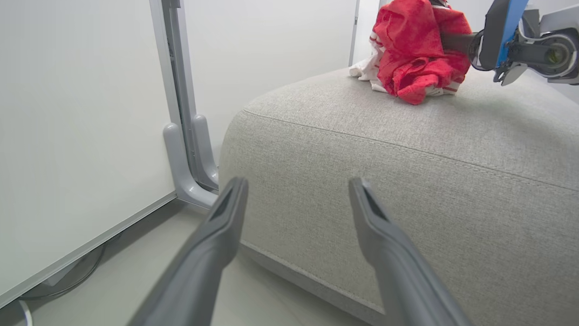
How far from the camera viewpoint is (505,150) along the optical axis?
0.792 ft

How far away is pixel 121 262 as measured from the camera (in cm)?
56.1

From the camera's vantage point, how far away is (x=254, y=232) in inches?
16.56

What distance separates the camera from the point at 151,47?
0.517 metres

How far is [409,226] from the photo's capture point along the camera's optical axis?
0.269 meters

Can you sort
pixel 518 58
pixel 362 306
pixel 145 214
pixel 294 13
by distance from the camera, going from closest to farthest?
pixel 518 58, pixel 362 306, pixel 145 214, pixel 294 13

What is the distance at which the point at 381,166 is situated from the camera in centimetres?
27.8

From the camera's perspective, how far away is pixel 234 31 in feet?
2.236

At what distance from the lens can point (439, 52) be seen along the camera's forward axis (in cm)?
31.1

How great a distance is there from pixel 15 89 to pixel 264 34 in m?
0.586

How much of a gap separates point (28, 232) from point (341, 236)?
479mm

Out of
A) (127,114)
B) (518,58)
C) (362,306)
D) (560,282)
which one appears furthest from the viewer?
(127,114)

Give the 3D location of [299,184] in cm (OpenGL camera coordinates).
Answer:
(1.4, -2.7, -33.3)

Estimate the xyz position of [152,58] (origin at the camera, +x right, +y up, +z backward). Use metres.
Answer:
(-0.264, 0.203, -0.524)

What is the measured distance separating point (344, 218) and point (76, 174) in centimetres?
45.3

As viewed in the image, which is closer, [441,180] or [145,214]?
[441,180]

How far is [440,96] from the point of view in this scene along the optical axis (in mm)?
340

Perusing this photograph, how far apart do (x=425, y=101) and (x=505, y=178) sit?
0.461 feet

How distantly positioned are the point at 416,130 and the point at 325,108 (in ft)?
0.387

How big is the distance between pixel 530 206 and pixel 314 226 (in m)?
0.224

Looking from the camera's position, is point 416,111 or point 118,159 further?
point 118,159

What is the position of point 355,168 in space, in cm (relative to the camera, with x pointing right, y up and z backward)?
(7.4, -0.6, -29.2)

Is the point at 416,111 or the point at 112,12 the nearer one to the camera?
the point at 416,111
